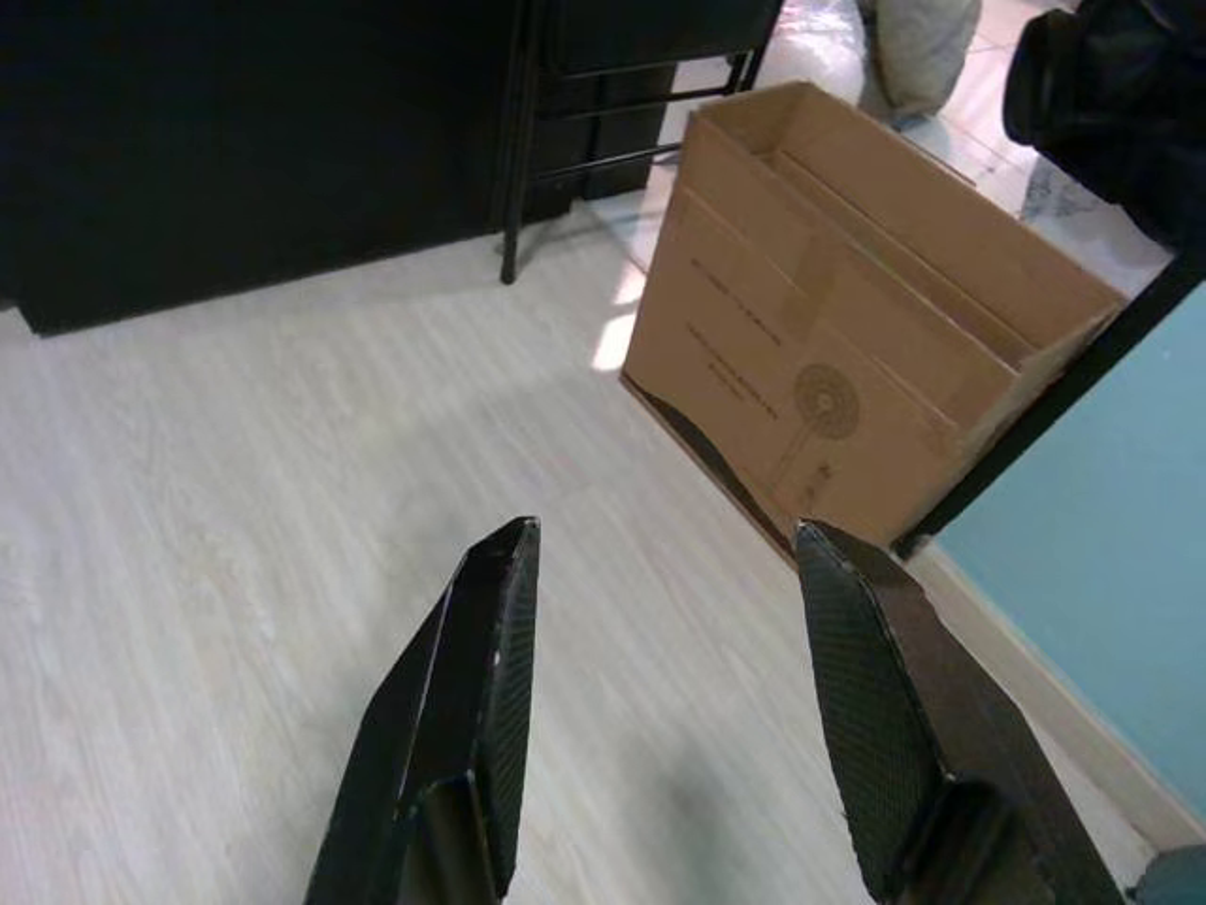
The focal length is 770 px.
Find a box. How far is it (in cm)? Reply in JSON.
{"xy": [858, 359], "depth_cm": 73.5}
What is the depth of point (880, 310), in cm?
69.5
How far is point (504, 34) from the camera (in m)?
0.949
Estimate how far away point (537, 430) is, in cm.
100.4
